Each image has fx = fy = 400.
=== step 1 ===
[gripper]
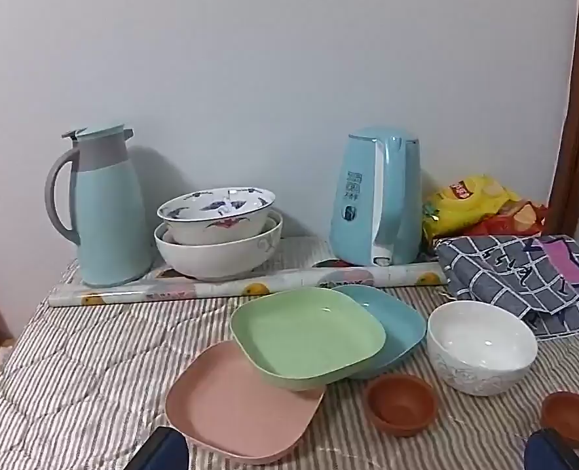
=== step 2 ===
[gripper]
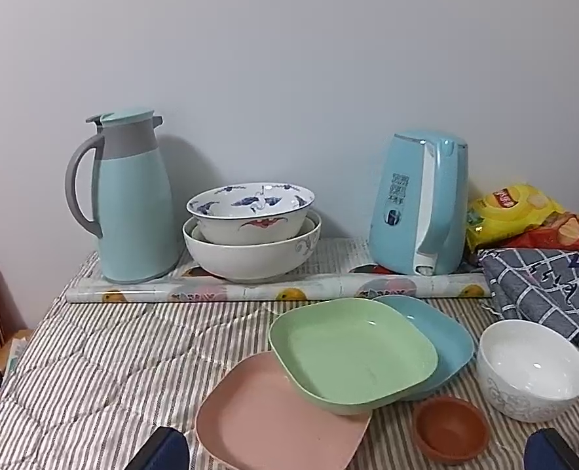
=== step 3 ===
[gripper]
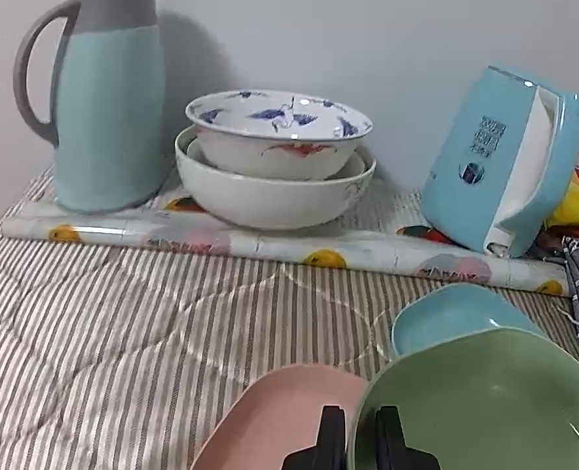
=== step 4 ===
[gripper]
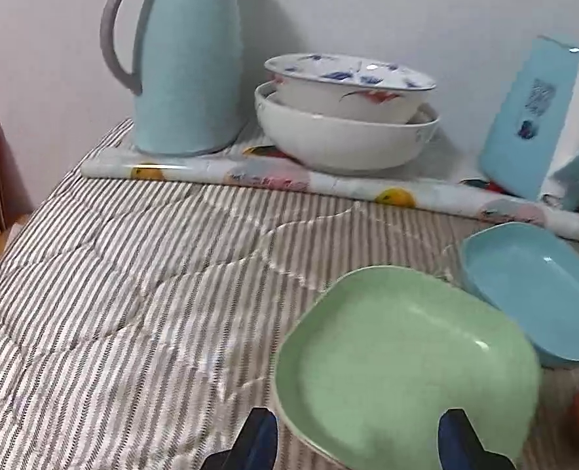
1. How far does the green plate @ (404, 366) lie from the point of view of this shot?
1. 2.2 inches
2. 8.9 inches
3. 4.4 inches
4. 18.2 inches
2. 8.9 inches
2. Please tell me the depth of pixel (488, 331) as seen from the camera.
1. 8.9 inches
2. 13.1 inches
1. 8.9 inches
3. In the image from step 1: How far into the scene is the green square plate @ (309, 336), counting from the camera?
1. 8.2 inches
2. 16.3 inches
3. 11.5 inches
2. 16.3 inches
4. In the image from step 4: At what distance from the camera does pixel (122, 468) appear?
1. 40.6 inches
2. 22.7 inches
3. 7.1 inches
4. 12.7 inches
3. 7.1 inches
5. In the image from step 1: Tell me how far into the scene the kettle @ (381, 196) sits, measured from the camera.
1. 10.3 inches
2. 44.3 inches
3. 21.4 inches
3. 21.4 inches
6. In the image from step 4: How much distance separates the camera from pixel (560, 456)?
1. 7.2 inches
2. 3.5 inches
1. 7.2 inches
